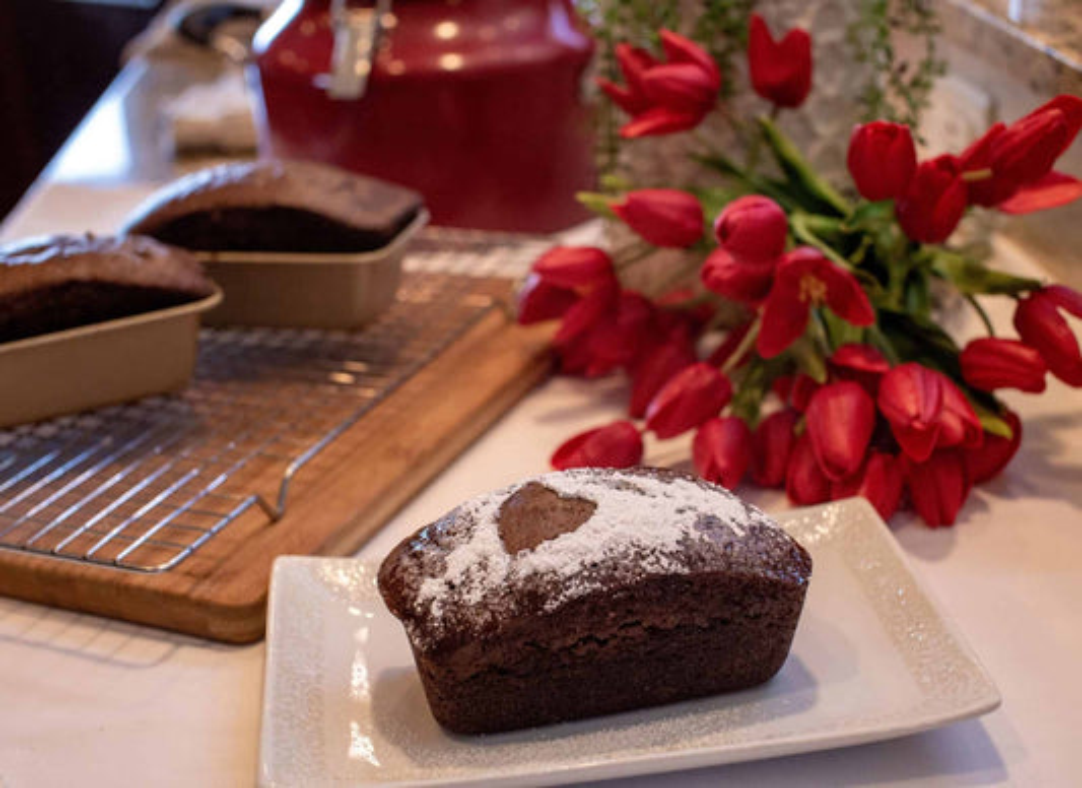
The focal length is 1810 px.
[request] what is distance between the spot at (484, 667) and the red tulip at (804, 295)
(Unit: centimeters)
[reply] 22.3
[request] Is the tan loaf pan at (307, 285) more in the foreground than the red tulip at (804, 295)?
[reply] no
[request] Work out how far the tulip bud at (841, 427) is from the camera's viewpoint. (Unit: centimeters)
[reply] 74.8
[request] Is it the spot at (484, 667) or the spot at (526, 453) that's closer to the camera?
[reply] spot at (484, 667)
